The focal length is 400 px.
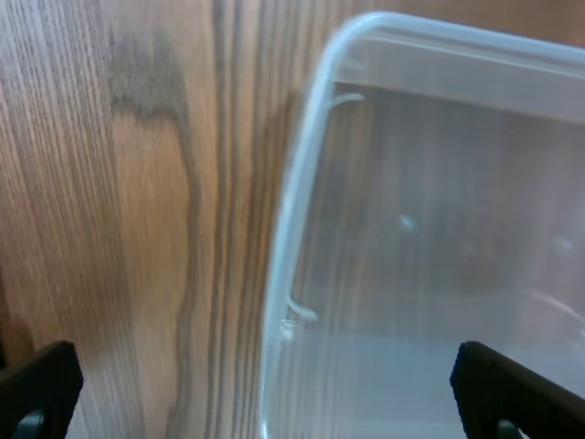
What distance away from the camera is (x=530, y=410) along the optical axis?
71mm

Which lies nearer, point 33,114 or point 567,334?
point 33,114

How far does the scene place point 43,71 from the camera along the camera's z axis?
20.6cm

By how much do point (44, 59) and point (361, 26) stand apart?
17.5 centimetres

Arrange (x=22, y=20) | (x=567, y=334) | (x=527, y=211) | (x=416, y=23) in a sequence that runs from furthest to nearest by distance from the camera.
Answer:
(x=567, y=334)
(x=527, y=211)
(x=416, y=23)
(x=22, y=20)

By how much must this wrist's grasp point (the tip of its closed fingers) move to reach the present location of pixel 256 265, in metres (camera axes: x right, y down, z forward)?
(-0.017, -0.005, 0.160)

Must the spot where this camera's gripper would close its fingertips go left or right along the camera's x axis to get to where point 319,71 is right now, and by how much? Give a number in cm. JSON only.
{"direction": "right", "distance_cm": 2.2}

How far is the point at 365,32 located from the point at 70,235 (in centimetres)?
21.1

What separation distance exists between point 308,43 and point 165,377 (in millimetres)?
233

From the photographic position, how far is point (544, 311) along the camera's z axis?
301mm

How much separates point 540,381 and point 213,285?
20.4 centimetres

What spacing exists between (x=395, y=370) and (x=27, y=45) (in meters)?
0.311

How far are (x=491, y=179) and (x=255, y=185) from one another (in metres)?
0.155

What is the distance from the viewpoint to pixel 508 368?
7.8 centimetres

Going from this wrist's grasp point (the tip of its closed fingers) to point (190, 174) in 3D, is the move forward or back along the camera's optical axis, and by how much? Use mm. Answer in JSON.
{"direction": "forward", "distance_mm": 138}

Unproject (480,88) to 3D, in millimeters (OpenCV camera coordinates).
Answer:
(115, -80, 248)

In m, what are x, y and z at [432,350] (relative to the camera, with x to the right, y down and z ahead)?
(0.102, 0.096, 0.294)

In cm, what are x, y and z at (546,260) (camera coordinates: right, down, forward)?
(18.0, 2.9, 29.0)

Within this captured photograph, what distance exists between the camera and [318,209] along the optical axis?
0.824 feet

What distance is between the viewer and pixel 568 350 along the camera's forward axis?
0.315 meters

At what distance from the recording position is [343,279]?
26.7cm

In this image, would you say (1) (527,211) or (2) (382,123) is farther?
(1) (527,211)

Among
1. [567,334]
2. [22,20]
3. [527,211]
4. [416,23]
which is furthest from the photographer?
[567,334]

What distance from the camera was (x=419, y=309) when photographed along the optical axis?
28.3 cm

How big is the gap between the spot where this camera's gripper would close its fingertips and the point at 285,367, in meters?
0.197

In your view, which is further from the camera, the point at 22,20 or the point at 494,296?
the point at 494,296

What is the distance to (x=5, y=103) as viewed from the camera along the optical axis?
0.206 meters
